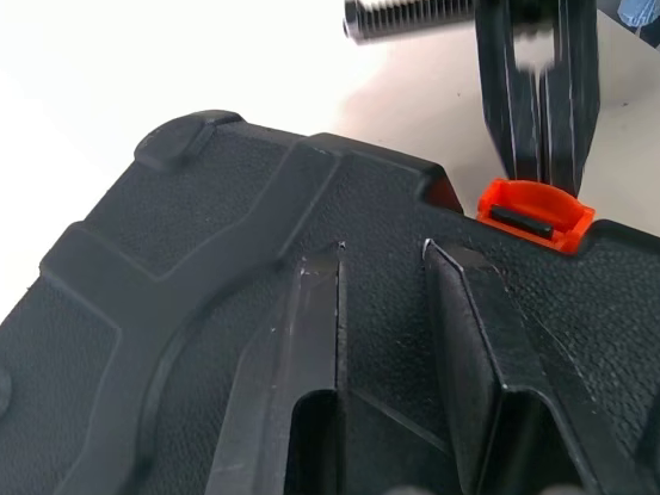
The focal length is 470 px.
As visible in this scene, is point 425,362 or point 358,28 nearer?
point 425,362

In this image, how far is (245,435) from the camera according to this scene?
5.7 cm

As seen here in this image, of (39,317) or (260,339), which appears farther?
(39,317)

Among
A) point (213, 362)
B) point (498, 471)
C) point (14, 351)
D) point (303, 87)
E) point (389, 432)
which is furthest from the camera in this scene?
point (303, 87)

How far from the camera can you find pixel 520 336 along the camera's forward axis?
0.067 m

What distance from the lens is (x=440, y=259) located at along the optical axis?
0.088 metres

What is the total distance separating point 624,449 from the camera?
0.249ft

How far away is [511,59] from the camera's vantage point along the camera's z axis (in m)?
0.123

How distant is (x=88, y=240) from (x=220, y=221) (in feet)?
0.154

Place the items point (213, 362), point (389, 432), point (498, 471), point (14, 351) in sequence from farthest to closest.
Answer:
point (14, 351)
point (213, 362)
point (389, 432)
point (498, 471)

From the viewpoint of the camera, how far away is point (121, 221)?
146 mm

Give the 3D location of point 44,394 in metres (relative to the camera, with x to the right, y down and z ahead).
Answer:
(-0.074, 0.038, 0.125)

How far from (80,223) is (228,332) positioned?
72mm

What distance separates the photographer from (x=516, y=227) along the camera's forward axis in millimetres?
112

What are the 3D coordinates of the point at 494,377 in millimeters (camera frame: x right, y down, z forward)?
(21, 17, 61)

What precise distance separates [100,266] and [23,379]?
0.036 metres

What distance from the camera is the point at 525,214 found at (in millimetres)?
112

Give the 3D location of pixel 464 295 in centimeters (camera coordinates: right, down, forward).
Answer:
(2.2, 0.8, 7.5)

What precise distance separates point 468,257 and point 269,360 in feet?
0.139

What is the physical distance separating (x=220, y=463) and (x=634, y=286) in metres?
0.079

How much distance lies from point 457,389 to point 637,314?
0.039 metres

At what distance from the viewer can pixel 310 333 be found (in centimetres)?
6.8

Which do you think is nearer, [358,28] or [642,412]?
[642,412]
